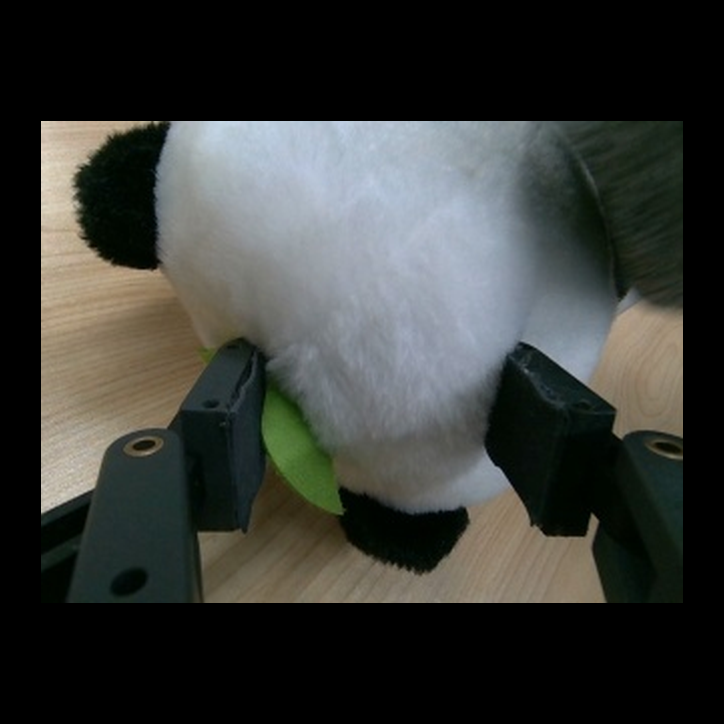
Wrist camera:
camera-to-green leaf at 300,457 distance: 9.2cm.
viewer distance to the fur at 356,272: 9.6cm.
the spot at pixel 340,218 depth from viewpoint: 9.4cm.
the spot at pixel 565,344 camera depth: 11.9cm.
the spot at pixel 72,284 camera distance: 13.8cm.
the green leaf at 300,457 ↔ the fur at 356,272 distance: 4.2cm.
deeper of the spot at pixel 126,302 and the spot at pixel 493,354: The spot at pixel 126,302.
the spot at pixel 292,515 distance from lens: 13.3cm.
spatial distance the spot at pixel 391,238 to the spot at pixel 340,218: 1.2cm.
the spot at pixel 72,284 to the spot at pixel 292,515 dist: 10.5cm.
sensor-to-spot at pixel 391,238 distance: 9.5cm.
